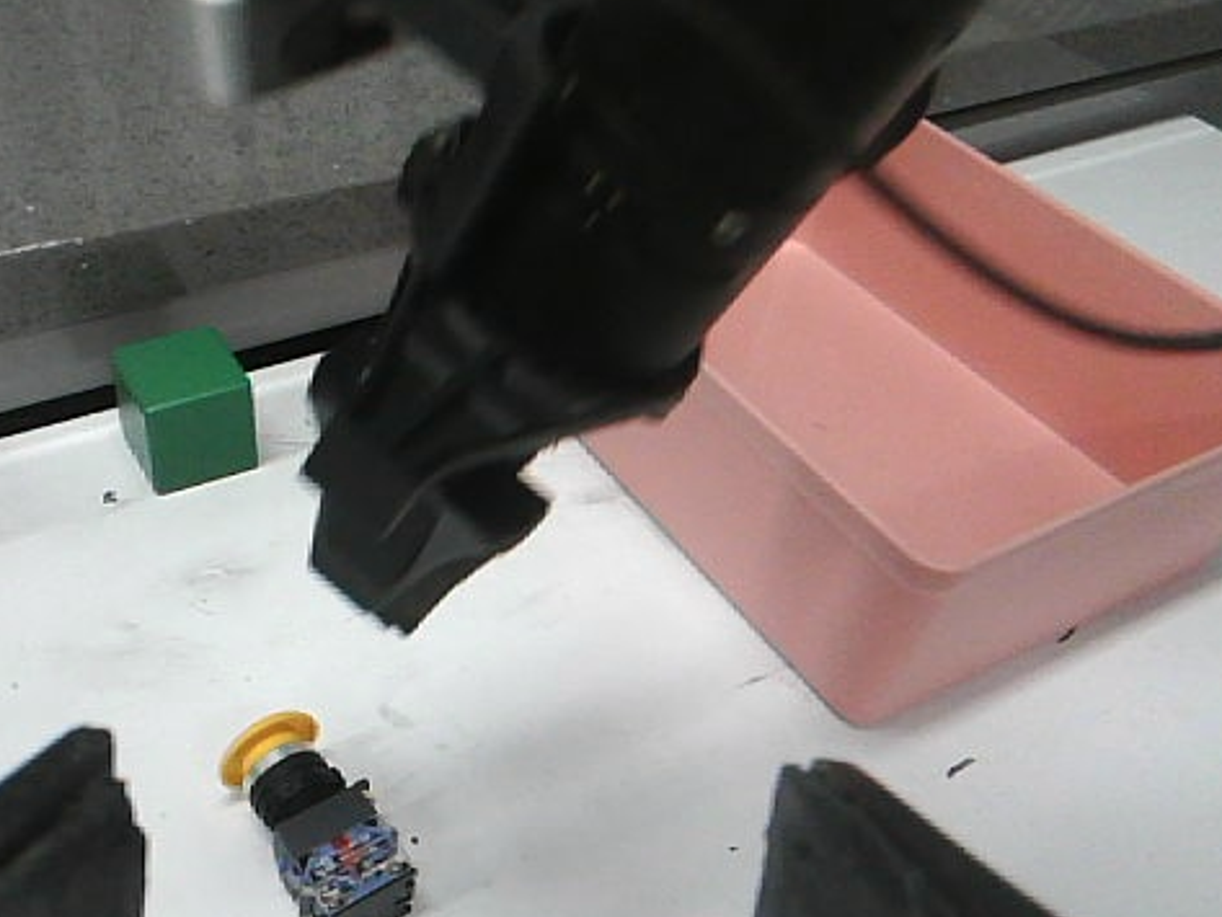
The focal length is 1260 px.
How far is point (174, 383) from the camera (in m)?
0.54
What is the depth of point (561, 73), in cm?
21.4
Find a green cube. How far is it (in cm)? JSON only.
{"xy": [184, 391], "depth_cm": 53.9}
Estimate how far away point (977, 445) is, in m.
0.62
